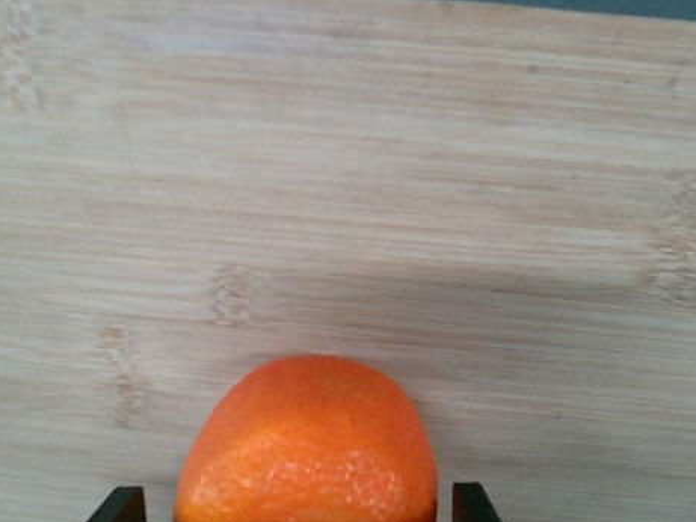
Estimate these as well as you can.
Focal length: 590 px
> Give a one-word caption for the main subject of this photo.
Fruit
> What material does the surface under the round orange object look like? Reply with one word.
Wood
> How far away does the spot at pixel (366,97) sit from the point where this was shot (centimeters)? Use a full sentence.
The spot at pixel (366,97) appears at a camera distance of 15.6 cm.
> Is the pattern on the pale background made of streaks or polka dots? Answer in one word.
Streaks
> Identify whichever of the wooden board near (334,181) and the orange near (305,495) lies farther from the camera. Use a full sentence.
Of the wooden board near (334,181) and the orange near (305,495), the more distant from the viewpoint is the wooden board.
